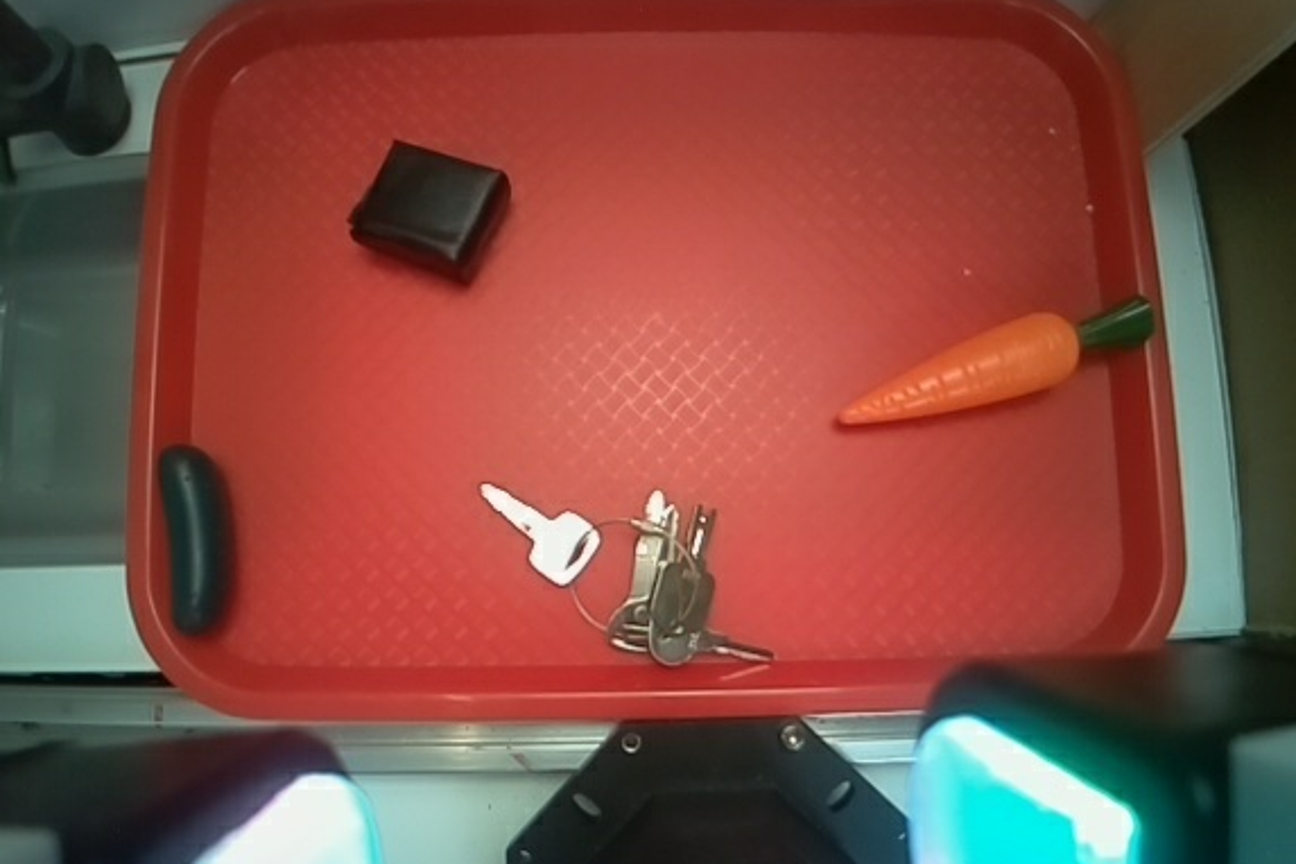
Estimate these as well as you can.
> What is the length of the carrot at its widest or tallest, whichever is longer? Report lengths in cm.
13.1 centimetres
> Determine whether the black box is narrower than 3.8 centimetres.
No
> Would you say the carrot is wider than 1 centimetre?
Yes
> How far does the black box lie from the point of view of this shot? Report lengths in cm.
28.4 centimetres
